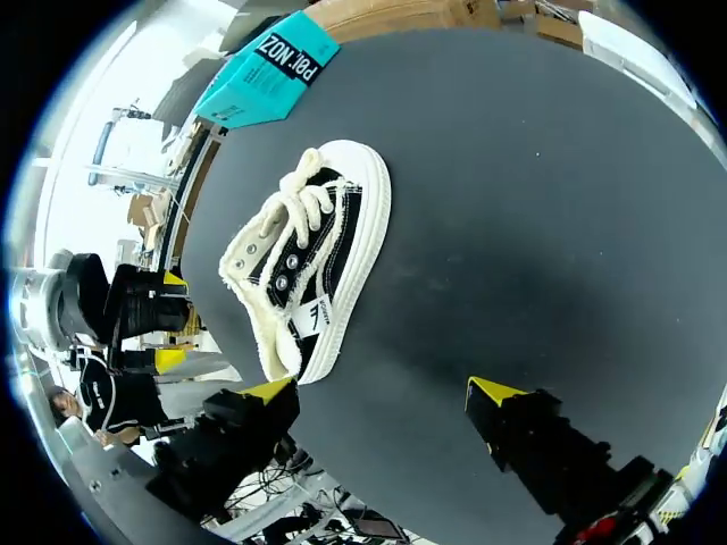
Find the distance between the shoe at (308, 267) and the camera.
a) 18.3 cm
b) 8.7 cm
a) 18.3 cm
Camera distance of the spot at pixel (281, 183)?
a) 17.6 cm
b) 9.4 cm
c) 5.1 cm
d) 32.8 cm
a) 17.6 cm
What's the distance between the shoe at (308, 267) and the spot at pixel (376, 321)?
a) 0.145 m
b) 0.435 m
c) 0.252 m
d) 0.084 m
d) 0.084 m
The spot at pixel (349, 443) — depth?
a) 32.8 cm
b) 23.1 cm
b) 23.1 cm
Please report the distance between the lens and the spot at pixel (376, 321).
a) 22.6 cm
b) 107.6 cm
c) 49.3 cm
a) 22.6 cm
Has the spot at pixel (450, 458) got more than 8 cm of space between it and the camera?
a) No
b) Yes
b) Yes
